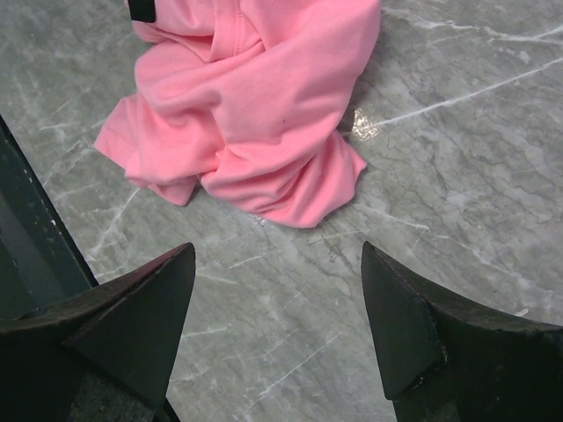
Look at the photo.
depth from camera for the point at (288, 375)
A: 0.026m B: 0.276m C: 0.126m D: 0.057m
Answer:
B
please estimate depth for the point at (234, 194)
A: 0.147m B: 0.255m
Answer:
B
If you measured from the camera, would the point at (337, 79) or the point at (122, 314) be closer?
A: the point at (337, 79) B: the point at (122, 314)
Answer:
B
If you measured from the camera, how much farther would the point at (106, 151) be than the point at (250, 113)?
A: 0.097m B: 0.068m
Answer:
A
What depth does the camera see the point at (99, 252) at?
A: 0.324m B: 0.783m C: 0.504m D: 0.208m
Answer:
A
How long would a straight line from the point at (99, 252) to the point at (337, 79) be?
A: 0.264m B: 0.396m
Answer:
A
